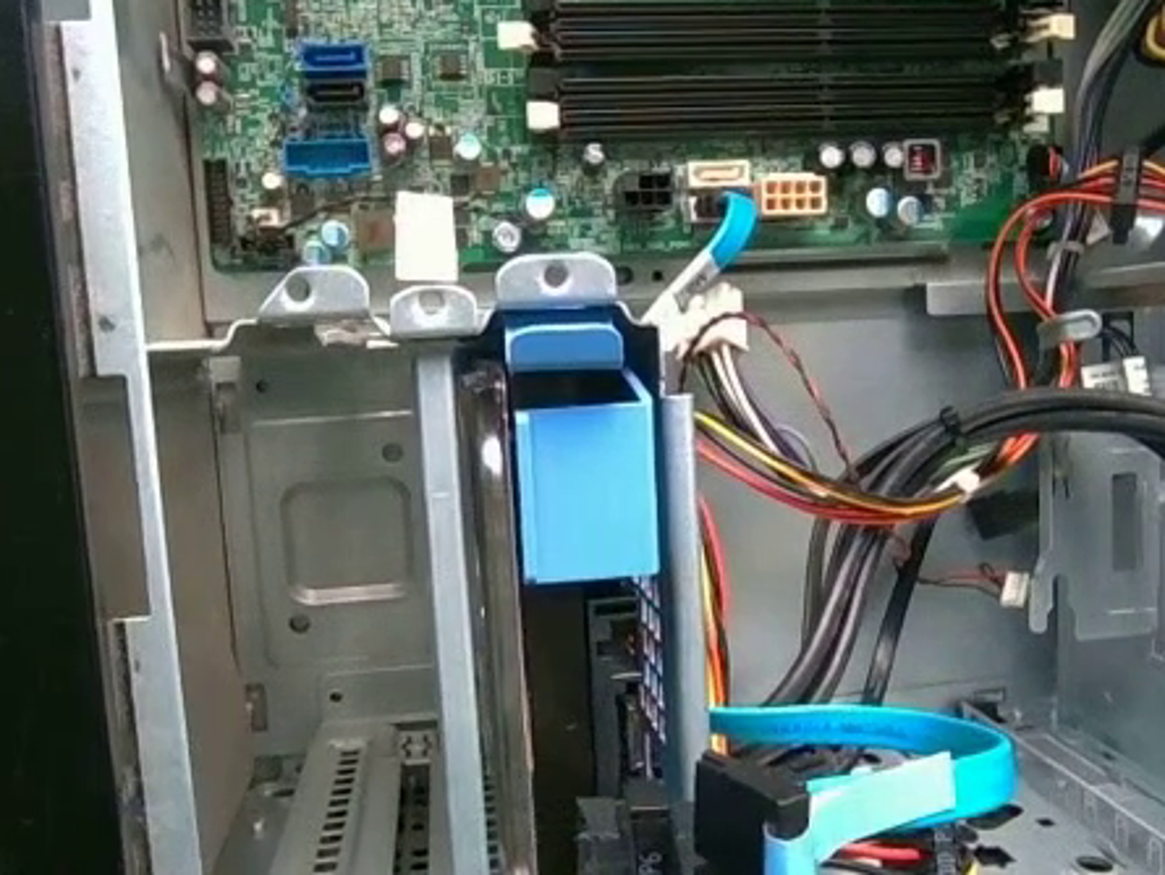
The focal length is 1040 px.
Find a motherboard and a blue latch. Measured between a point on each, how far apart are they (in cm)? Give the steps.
Motherboard: at (574, 27), depth ≈ 28.3 cm
Blue latch: at (587, 478), depth ≈ 15.6 cm
Offset across the image ≈ 12.1 cm
Depth offset = 28.3 - 15.6 = 12.7 cm
Straight-line distance = √(offset across the image² + depth offset²) = √(12.1² + 12.7²) = 17.5 cm
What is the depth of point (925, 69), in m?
0.300
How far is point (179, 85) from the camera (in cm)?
26.9
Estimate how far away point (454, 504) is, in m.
0.157
